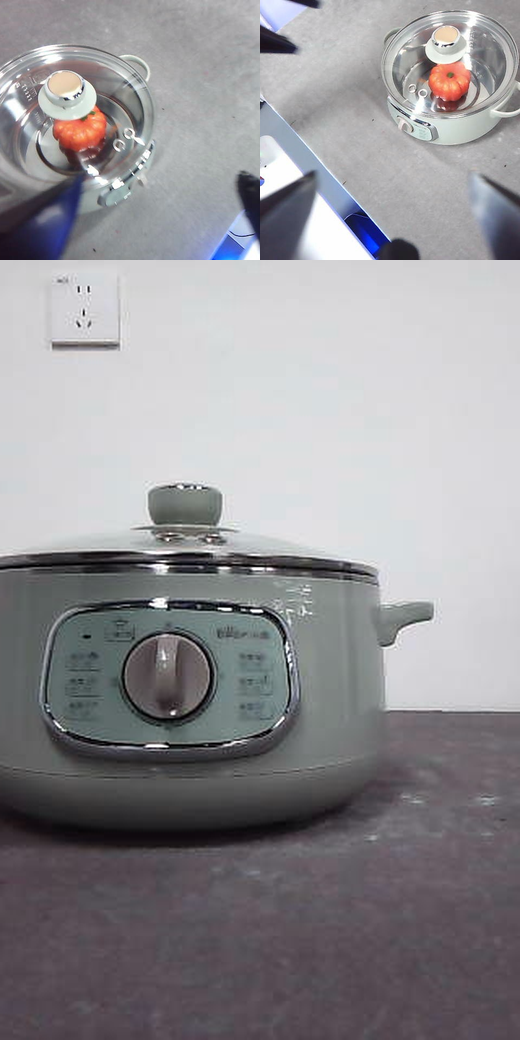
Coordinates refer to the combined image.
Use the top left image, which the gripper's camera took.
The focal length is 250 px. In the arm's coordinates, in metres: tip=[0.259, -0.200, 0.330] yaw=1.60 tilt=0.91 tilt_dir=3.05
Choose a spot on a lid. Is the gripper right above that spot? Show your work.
Lid: at (70, 116)
Where the gripper would land: (132, 246)
Error right in the picture ~ -0.093 m
Error up in the picture ~ 0.133 m
Picture right, in the arm's axes = (cos(yaw), sin(yaw)) = (cos(1.60), sin(1.60)) = (-0.029, 1.000)
Picture up, in the arm's axes = (-sin(yaw), cos(yaw)) = (-1.000, -0.029)
Move = error right * picture right + error up * picture up = -0.093 * (-0.029, 1.000) + 0.133 * (-1.000, -0.029) = (-0.130, -0.097) m
Goal = tip + move = (0.259, -0.200) + (-0.130, -0.097) = (0.129, -0.297) m
Distance to move = sqrt((-0.130)**2 + (-0.097)**2) = 0.162 m
Lined up (within 0.02 m)? 0.162 >= 0.02, so no
